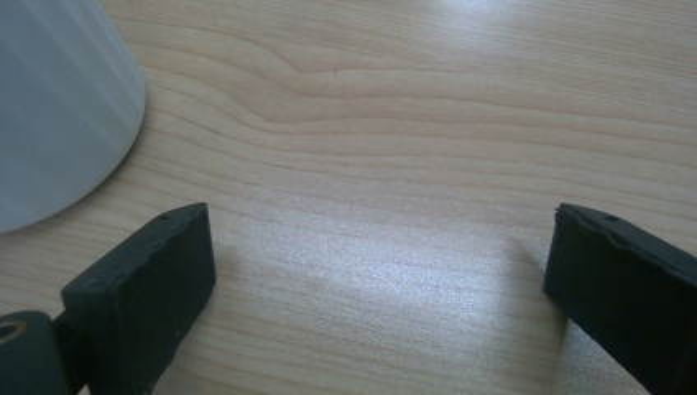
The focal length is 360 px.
Operator: Between the spot at (32, 254) and the spot at (239, 308), how far is it in cm?
Robot: 6.3 cm
Operator: Estimate the distance that separates the spot at (502, 183) and the spot at (161, 165). Use cm.
Robot: 10.9 cm
Operator: So how far away from us is the spot at (161, 165) in this picture in cm?
Robot: 11.5 cm
Operator: Give me the depth of the spot at (413, 134). Use cm.
Robot: 12.0 cm
Operator: How much distance lies between the spot at (413, 134) and the spot at (584, 313), point to point in cm?
Robot: 7.0 cm
Operator: Need depth of the spot at (632, 329) from the camera. Use cm.
Robot: 6.6 cm
Operator: Next: the spot at (584, 313) or the spot at (32, 254), which is closer to the camera?
Robot: the spot at (584, 313)
